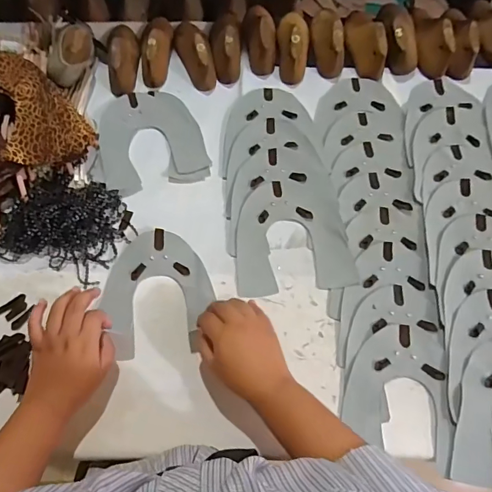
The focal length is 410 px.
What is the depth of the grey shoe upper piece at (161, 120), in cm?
60.9
